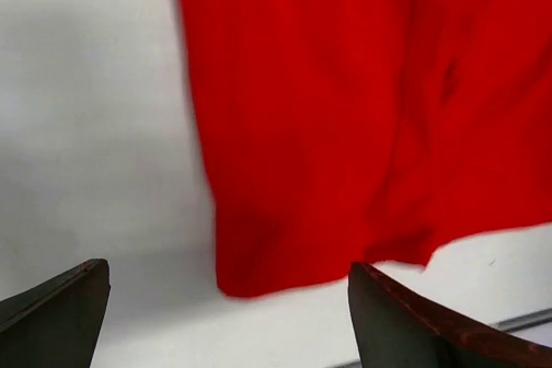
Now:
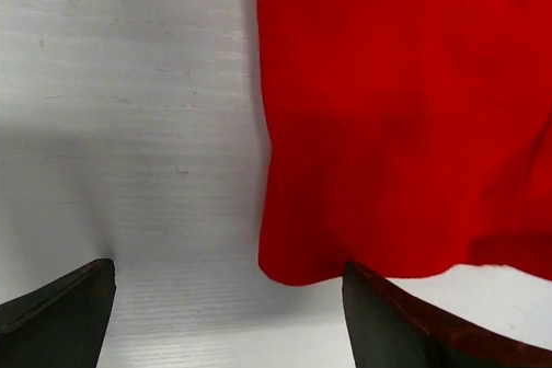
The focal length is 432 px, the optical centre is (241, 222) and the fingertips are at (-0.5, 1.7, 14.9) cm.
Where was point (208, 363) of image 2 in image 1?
out of view
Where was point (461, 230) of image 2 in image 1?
[356, 237]
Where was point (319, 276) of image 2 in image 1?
[265, 288]
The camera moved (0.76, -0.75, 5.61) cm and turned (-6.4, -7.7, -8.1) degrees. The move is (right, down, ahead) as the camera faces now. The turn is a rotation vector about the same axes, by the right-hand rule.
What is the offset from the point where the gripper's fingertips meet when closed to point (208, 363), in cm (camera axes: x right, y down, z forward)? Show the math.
In image 1: out of view, so can't triangulate
Depth ≈ 20.1 cm
Right of the camera = (x − centre x) × depth / focal length = (208 − 241) × 20.1 / 432 = -1.5 cm
Down from the camera = (y − centre y) × depth / focal length = (363 − 222) × 20.1 / 432 = 6.6 cm
Offset = (right, down, depth) − fingertips = (-1.5, 6.6, 20.1) − (-0.5, 1.7, 14.9) = (-1.0, 4.9, 5.2) cm
Would the fingertips close on that exact spot? no
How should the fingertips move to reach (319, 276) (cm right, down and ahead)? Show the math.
In image 1: (265, 288)
Lens distortion: small
Without the rotation = (265, 288) rotated by (6.4, 7.7, 8.1) degrees = (317, 247)
Shift in y = 247 − 276 = -29 px
Pixels from centre = 247 − 222 = 25 px
Depth = (focal length × move down − pixels from centre × move ahead) / shift = (432 × (-0.75) − 25 × 5.61) / (-29) = (-324 − 140.25) / (-29) = -464.25 / (-29) = 16.0 cm
Right of the camera = (x − centre x) × depth / focal length = (319 − 241) × 16.0 / 432 = 2.9 cm
Down from the camera = (y − centre y) × depth / focal length = (276 − 222) × 16.0 / 432 = 2.0 cm
Offset = (right, down, depth) − fingertips = (2.9, 2.0, 16.0) − (-0.5, 1.7, 14.9) = (3.4, 0.3, 1.1) cm
Would the fingertips close on that exact spot? maybe
